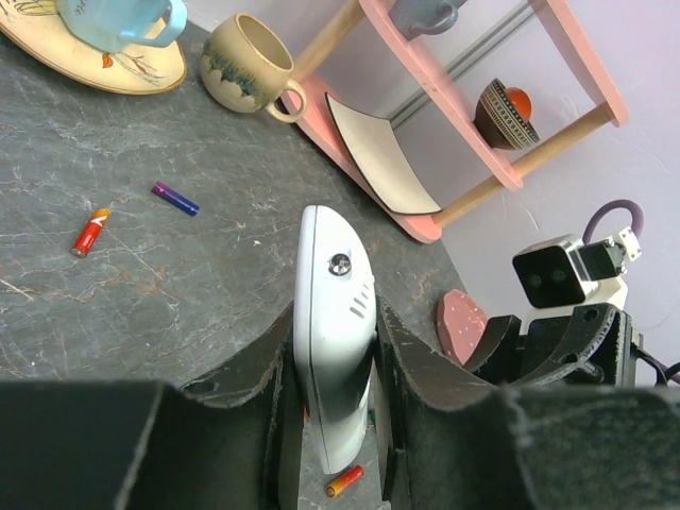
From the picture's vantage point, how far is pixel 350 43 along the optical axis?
749 millimetres

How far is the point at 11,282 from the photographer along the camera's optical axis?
252 mm

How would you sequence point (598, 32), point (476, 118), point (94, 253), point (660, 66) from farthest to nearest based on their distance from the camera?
point (598, 32) → point (660, 66) → point (476, 118) → point (94, 253)

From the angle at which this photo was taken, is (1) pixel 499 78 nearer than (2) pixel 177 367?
No

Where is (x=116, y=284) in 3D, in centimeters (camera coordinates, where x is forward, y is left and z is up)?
(30.1, 16.7, -2.1)

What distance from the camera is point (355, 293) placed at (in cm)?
10.4

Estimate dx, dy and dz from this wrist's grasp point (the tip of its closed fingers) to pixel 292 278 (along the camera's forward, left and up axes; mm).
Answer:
(298, 55, -5)

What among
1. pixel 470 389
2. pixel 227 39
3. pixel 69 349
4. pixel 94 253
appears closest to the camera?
pixel 470 389

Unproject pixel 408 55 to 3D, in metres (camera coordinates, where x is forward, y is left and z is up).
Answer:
(0.537, -0.080, 0.260)

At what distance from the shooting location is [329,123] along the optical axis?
646 millimetres

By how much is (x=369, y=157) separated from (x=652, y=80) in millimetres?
486

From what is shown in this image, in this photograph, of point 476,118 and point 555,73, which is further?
point 555,73

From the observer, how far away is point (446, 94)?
0.59m

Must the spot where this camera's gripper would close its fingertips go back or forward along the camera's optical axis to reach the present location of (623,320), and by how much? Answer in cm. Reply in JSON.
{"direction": "forward", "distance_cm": 6.4}

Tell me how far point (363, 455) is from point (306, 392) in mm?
318

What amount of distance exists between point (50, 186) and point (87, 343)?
123mm

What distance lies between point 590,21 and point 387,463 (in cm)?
89.9

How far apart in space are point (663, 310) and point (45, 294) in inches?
31.73

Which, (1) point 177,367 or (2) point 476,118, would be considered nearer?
(1) point 177,367

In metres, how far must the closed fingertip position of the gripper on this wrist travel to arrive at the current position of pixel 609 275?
0.20

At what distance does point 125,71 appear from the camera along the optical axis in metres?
0.40

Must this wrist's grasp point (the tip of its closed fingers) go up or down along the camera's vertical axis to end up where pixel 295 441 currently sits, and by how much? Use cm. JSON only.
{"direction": "down", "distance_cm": 2.7}

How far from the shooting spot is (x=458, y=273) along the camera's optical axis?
0.85 metres

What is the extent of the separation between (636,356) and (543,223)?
59.7cm

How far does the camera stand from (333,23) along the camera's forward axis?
583 mm

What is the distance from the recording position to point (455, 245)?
2.829 ft

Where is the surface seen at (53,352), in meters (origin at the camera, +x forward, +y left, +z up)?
(0.250, 0.178, -0.058)
